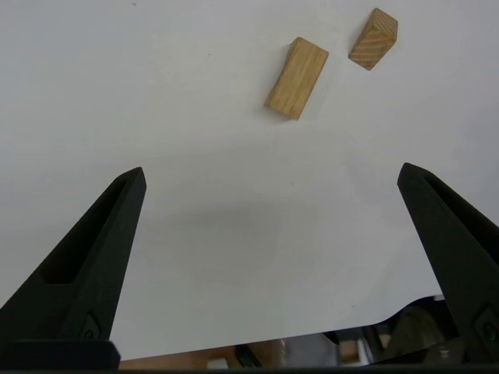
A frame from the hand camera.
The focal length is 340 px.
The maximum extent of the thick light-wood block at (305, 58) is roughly 6.0 centimeters.
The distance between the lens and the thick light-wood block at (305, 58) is 26.9 centimeters.
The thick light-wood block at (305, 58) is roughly 2.9 centimeters across.
